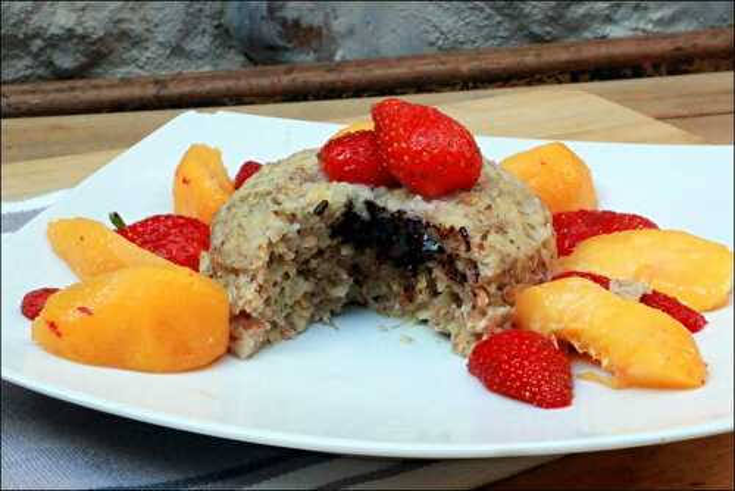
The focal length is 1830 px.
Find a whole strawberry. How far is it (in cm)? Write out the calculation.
Pixel: (425, 149)
Opposite edges: (372, 108), (474, 184)
Span in pixels = √((474 - 372)² + (184 - 108)²) = 127 px
Actual span ≈ 3.5 cm
Distance = focal length × actual span / span in pixels = 1830 × 3.5 / 127 = 50.4 cm
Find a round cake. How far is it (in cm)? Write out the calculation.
Pixel: (374, 253)
Opposite edges: (203, 256), (553, 250)
Span in pixels = √((553 - 203)² + (256 - 250)²) = 350 px
Actual span ≈ 9.9 cm
Distance = focal length × actual span / span in pixels = 1830 × 9.9 / 350 = 51.8 cm
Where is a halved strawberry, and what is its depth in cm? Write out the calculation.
Pixel: (593, 227)
Opposite edges: (554, 231), (653, 222)
Span in pixels = √((653 - 554)² + (231 - 222)²) = 99 px
Actual span ≈ 3.1 cm
Distance = focal length × actual span / span in pixels = 1830 × 3.1 / 99 = 57.3 cm
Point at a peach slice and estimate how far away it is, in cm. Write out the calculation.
Pixel: (137, 321)
Opposite edges: (33, 325), (227, 318)
Span in pixels = √((227 - 33)² + (325 - 318)²) = 194 px
Actual span ≈ 5.1 cm
Distance = focal length × actual span / span in pixels = 1830 × 5.1 / 194 = 48.1 cm
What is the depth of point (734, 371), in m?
0.482
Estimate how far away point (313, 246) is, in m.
0.523
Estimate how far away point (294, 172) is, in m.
0.532
